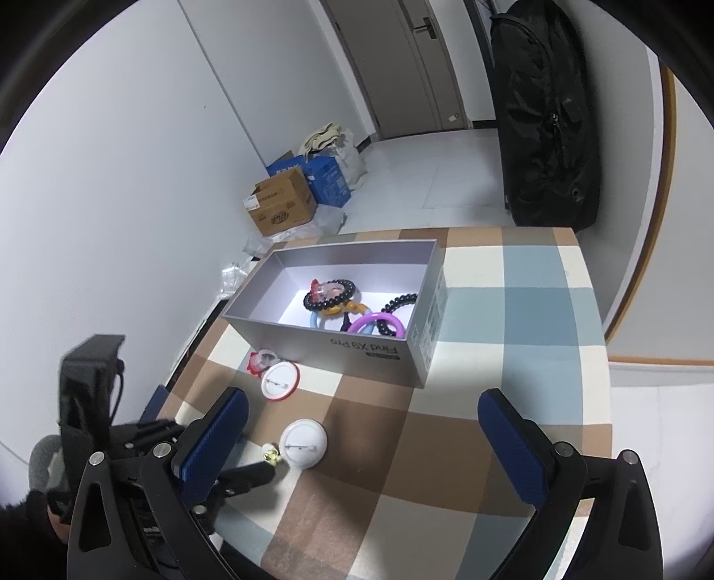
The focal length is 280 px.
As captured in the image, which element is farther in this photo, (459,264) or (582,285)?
(459,264)

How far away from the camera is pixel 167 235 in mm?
832

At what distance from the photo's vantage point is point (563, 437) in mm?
128

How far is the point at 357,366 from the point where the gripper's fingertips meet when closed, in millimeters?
71

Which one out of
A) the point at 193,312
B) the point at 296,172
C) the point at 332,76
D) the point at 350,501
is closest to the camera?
the point at 350,501

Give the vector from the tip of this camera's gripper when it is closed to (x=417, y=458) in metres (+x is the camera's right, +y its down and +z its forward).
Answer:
(0.034, 0.061, 0.030)

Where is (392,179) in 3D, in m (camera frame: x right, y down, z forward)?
(0.159, -0.761, 1.479)

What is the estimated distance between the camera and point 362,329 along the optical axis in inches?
9.63

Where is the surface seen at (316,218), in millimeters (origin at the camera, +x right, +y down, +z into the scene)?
(-214, -407, 1167)

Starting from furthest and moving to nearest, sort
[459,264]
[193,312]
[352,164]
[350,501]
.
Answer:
[352,164] > [193,312] > [459,264] > [350,501]

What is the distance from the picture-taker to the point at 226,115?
940 mm

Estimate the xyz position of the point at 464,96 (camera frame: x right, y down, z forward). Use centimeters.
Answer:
(81.3, -173.8, 162.8)

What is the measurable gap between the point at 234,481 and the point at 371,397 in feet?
0.387

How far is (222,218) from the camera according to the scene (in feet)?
3.453

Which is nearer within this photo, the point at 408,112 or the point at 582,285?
the point at 582,285

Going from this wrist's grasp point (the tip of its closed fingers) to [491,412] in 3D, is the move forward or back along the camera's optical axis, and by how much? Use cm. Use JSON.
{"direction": "back", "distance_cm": 4.1}

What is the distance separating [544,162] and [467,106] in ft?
6.863

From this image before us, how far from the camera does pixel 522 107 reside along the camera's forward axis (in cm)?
26.0

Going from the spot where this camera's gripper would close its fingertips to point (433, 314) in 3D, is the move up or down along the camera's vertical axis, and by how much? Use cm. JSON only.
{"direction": "up", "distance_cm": 3.3}

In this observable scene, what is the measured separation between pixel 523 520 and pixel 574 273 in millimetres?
213

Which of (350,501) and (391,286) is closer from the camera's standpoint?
(350,501)

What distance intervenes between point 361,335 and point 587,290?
0.671ft

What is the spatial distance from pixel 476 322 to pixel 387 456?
126 millimetres

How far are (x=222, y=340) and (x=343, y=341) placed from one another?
0.708 feet

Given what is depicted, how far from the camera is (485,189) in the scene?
1.123 meters

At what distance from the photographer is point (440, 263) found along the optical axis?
0.210 m

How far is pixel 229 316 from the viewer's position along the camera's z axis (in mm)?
230
